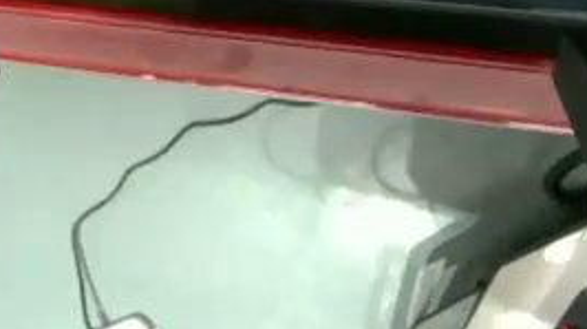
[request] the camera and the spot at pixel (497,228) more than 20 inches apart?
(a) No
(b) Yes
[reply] b
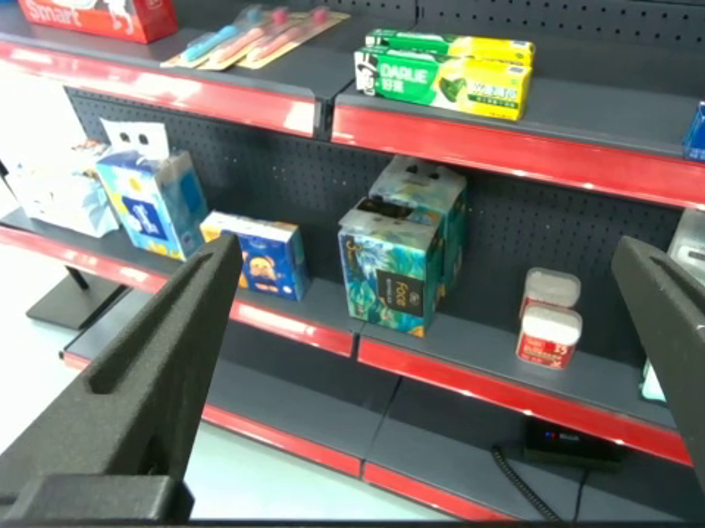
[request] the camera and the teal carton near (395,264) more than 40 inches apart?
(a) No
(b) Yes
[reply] a
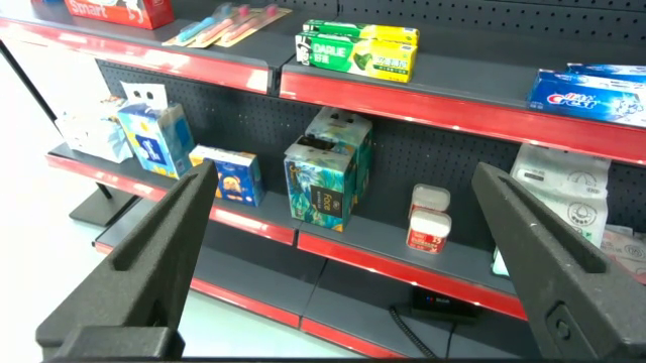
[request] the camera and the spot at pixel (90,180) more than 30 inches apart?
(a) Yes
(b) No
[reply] a
